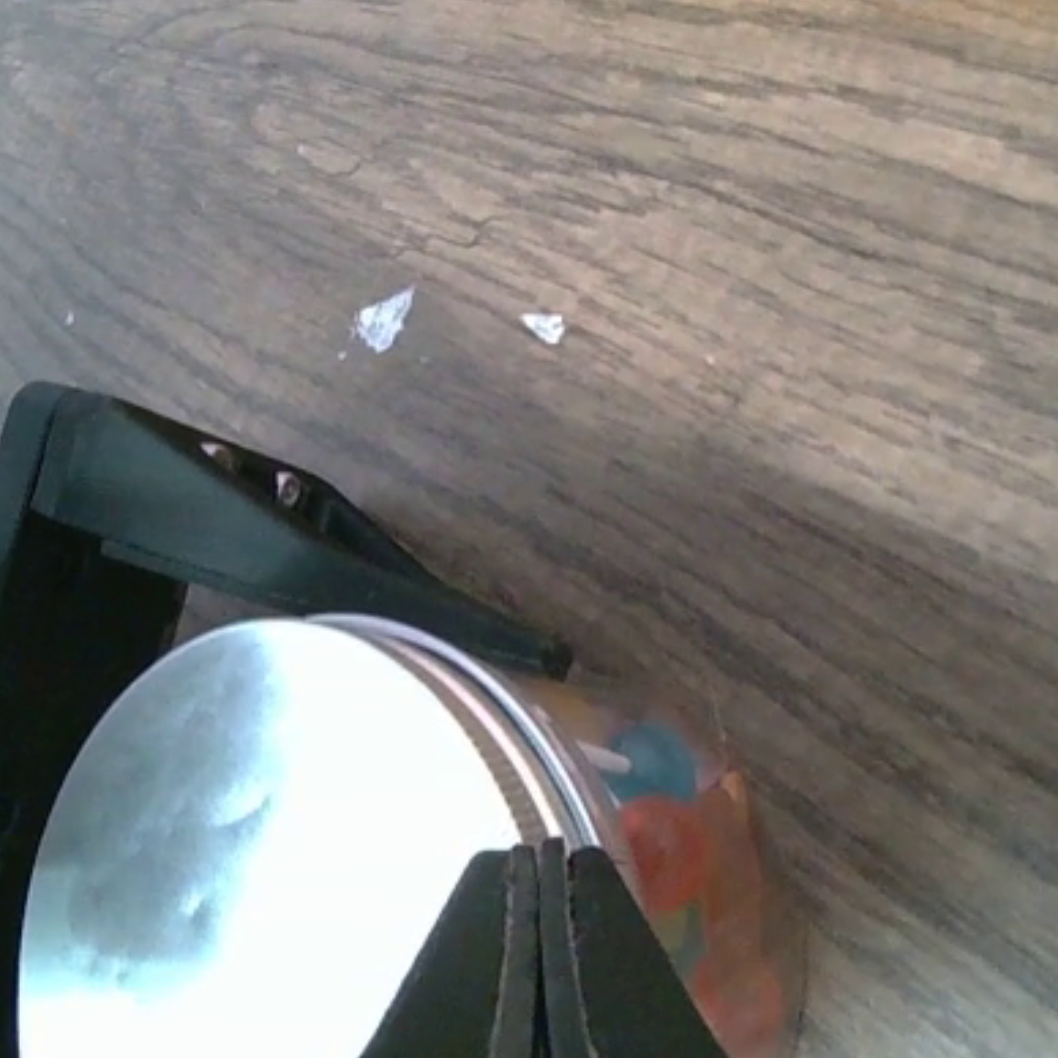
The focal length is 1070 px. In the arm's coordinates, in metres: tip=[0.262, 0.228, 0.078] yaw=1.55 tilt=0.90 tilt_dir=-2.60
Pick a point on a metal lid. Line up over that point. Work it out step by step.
Metal lid: at (271, 816)
Spot straight below the gripper: (809, 885)
Offset right in the picture ≈ -0.036 m
Offset up in the picture ≈ 0.008 m
Picture right, in the arm's axes = (cos(yaw), sin(yaw)) = (cos(1.55), sin(1.55)) = (0.021, 1.000)
Picture up, in the arm's axes = (-sin(yaw), cos(yaw)) = (-1.000, 0.021)
Move = offset right × picture right + offset up × picture up = -0.036 × (0.021, 1.000) + 0.008 × (-1.000, 0.021) = (-0.009, -0.036) m
Goal = tip + move = (0.262, 0.228) + (-0.009, -0.036) = (0.253, 0.192) m
Distance to move = √((-0.009)² + (-0.036)²) = 0.037 m
Lined up to begin with (within 0.02 m)? 0.037 ≥ 0.02, so no
